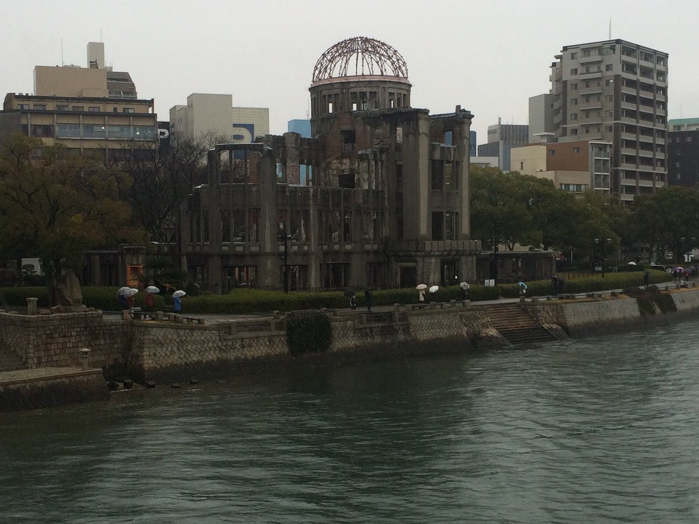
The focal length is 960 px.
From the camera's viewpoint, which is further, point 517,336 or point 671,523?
point 517,336

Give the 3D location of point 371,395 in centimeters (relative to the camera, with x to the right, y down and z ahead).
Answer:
(109, 671, 4822)

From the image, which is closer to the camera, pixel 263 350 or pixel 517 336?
pixel 263 350

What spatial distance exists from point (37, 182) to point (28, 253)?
5.17 meters

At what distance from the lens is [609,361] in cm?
5949

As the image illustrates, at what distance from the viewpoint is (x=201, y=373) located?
51217 mm

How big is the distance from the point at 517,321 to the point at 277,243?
1878 centimetres

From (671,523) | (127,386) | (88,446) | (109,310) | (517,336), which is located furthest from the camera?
(517,336)

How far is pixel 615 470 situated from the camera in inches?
1254

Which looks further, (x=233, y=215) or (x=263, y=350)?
(x=233, y=215)

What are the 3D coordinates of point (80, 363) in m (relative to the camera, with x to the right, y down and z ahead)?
(-13.20, 5.02, 47.66)

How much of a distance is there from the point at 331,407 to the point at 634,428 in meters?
13.7

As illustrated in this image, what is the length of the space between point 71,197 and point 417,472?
33141mm

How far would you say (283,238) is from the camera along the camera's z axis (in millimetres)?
72649

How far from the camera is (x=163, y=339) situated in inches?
1972

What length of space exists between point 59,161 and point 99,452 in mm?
31606

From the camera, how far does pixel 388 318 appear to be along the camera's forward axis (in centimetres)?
6246

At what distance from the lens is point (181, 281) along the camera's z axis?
6532 centimetres

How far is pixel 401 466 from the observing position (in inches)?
1304

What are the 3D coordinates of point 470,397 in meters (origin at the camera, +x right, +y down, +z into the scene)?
(5.93, 6.64, 46.88)

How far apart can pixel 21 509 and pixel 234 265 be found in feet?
145

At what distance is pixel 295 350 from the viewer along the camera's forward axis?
56.8 m

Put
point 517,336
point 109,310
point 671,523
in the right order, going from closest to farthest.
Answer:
1. point 671,523
2. point 109,310
3. point 517,336
